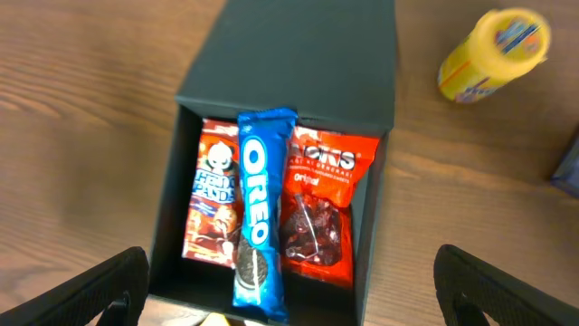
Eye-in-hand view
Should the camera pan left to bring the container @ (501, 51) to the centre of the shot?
No
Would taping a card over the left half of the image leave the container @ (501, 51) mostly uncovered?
Yes
